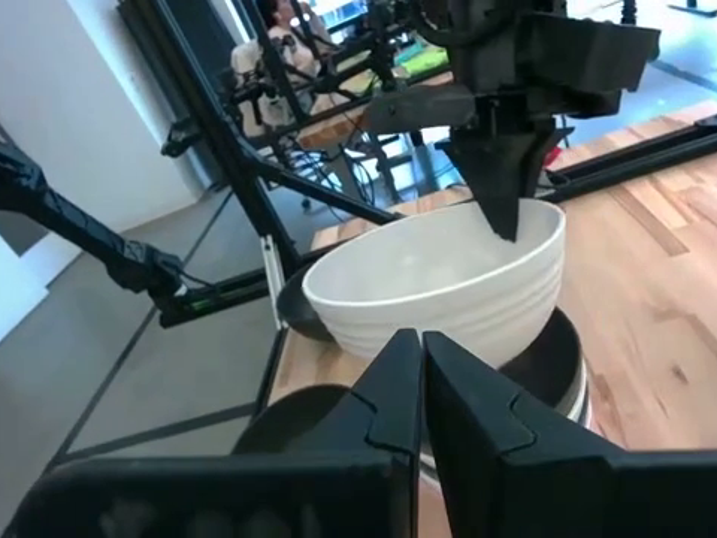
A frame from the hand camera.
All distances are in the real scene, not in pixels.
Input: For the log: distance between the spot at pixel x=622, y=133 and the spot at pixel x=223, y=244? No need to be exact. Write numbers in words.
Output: Three hundred twelve centimetres.
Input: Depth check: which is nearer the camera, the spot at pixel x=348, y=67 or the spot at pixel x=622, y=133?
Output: The spot at pixel x=622, y=133.
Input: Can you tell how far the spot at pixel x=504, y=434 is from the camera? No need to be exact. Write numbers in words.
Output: Six centimetres.
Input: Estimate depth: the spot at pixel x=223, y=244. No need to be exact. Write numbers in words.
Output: Three hundred sixty centimetres.
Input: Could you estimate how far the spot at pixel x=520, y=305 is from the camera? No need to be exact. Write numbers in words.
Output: Twenty-three centimetres.
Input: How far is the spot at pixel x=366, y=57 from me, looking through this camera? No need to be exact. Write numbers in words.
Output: One hundred eighty-six centimetres.
